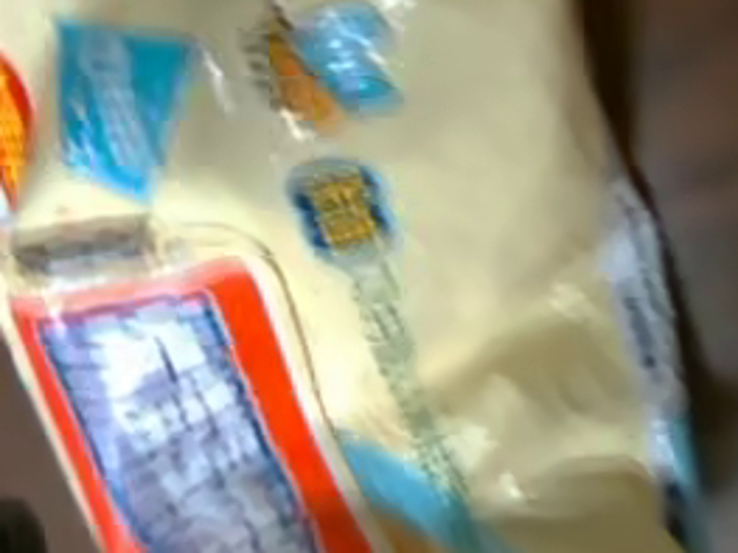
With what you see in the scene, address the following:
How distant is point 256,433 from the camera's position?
0.473 feet

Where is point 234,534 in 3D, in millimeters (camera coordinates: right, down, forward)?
(-20, 40, 149)

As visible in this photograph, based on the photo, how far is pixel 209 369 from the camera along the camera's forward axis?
0.14 m

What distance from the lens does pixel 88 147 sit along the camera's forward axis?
12.9cm

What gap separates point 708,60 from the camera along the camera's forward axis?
0.15 metres

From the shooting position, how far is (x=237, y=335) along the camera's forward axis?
13.8 cm

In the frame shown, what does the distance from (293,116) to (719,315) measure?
0.322 feet

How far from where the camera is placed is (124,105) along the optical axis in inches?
4.97

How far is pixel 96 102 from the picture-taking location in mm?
127

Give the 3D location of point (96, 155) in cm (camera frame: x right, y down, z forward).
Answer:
(-3.7, -1.7, 13.0)

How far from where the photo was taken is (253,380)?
0.14 meters

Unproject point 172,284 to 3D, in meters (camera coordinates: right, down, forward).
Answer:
(-0.028, 0.001, 0.136)

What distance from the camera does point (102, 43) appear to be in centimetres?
12.4
